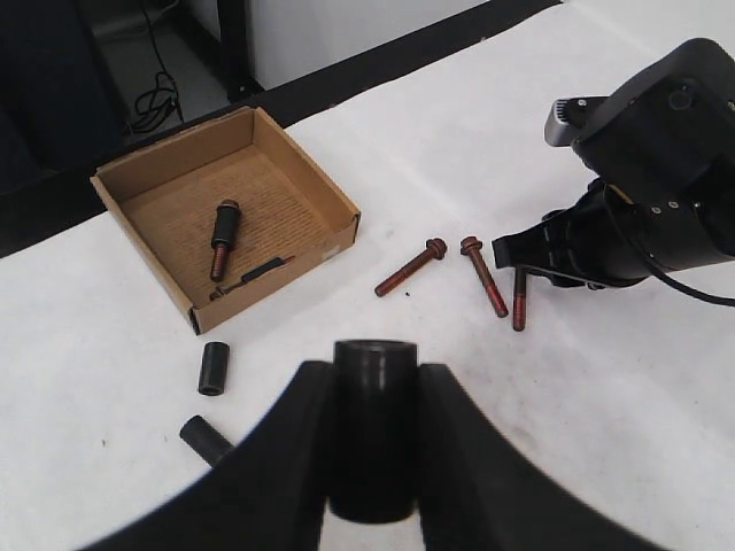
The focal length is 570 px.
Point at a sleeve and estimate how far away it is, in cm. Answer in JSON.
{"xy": [371, 442], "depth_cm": 10.7}
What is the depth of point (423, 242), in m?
0.49
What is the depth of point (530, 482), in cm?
7.4
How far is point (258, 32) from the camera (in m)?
1.47
